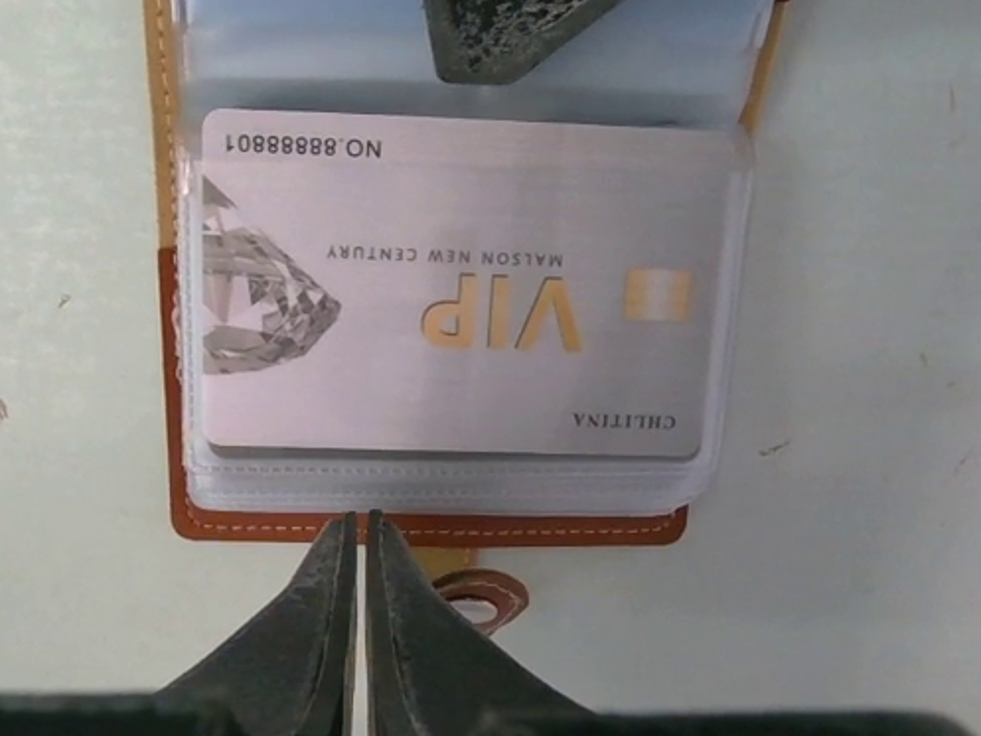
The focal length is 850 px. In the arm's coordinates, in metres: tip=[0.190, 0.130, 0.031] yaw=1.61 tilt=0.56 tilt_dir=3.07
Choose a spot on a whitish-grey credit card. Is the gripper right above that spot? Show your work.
Whitish-grey credit card: pixel (456, 300)
Where the gripper would land: (352, 487)
Offset right in the picture ≈ 0.017 m
Offset up in the picture ≈ 0.040 m
Picture right, in the arm's axes = (cos(yaw), sin(yaw)) = (cos(1.61), sin(1.61)) = (-0.039, 0.999)
Picture up, in the arm's axes = (-sin(yaw), cos(yaw)) = (-0.999, -0.039)
Move = offset right * picture right + offset up * picture up = 0.017 * (-0.039, 0.999) + 0.040 * (-0.999, -0.039) = (-0.041, 0.015) m
New position = tip + move = (0.190, 0.130) + (-0.041, 0.015) = (0.149, 0.145) m
Distance to move = sqrt((-0.041)^2 + 0.015^2) = 0.044 m
Lined up (within 0.02 m)? 0.044 >= 0.02, so no
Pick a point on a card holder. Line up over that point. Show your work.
Card holder: pixel (277, 464)
Where the gripper would land: (352, 487)
Offset right in the picture ≈ -0.013 m
Offset up in the picture ≈ 0.014 m
Picture right, in the arm's axes = (cos(yaw), sin(yaw)) = (cos(1.61), sin(1.61)) = (-0.039, 0.999)
Picture up, in the arm's axes = (-sin(yaw), cos(yaw)) = (-0.999, -0.039)
Move = offset right * picture right + offset up * picture up = -0.013 * (-0.039, 0.999) + 0.014 * (-0.999, -0.039) = (-0.013, -0.014) m
New position = tip + move = (0.190, 0.130) + (-0.013, -0.014) = (0.177, 0.116) m
Distance to move = sqrt((-0.013)^2 + (-0.014)^2) = 0.019 m
Lined up before the move (within 0.02 m)? 0.019 < 0.02, so yes
